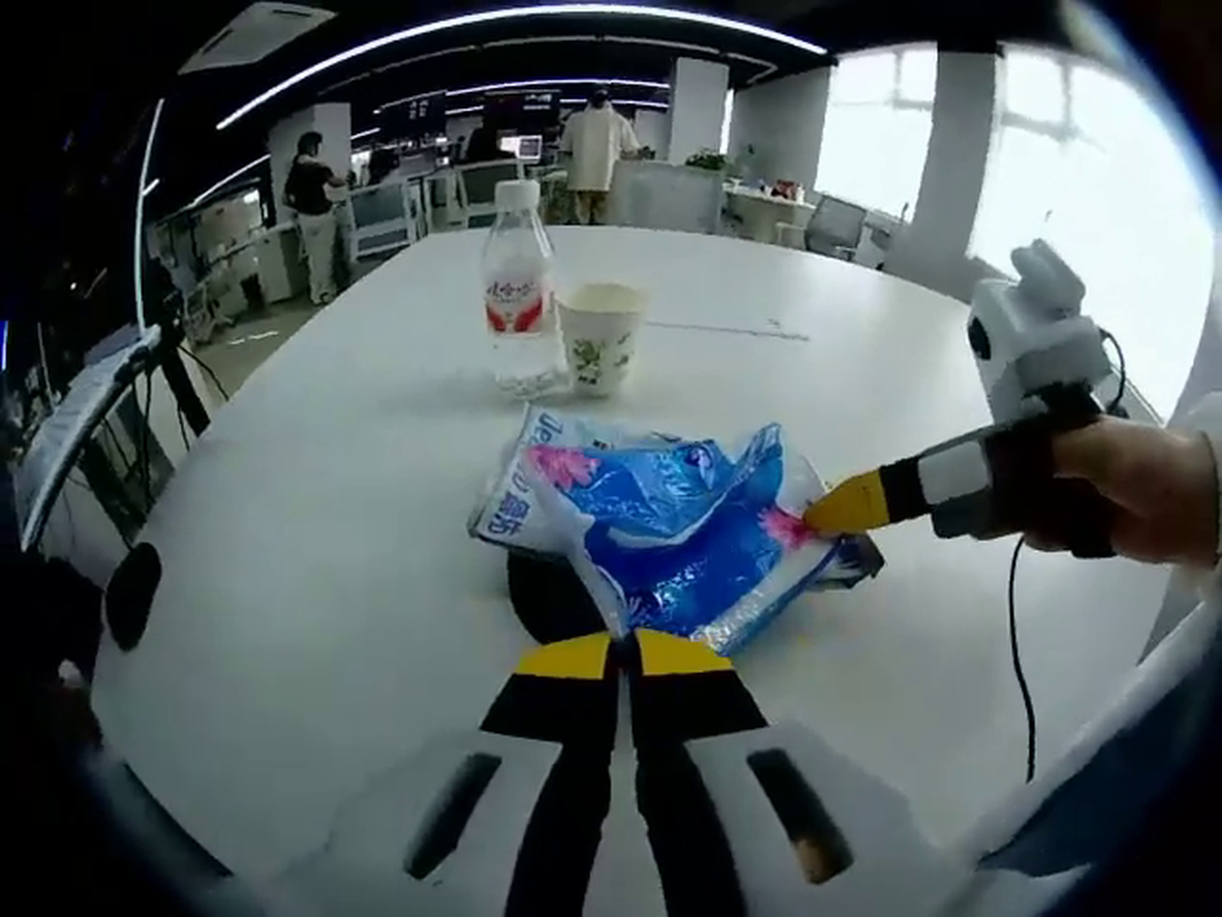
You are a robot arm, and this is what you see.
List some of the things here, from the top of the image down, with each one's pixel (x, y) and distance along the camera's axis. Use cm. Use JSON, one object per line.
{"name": "computer monitor", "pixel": [526, 146], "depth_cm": 249.0}
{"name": "green potted plant", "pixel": [707, 159], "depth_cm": 281.3}
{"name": "office chair", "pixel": [476, 182], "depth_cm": 197.8}
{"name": "office chair", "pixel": [379, 220], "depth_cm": 203.9}
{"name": "office chair", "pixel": [835, 228], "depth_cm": 232.3}
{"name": "clear plastic bottle", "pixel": [518, 253], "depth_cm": 25.0}
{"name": "paper cup", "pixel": [600, 323], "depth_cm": 28.6}
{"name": "black round object", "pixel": [550, 600], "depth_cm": 19.7}

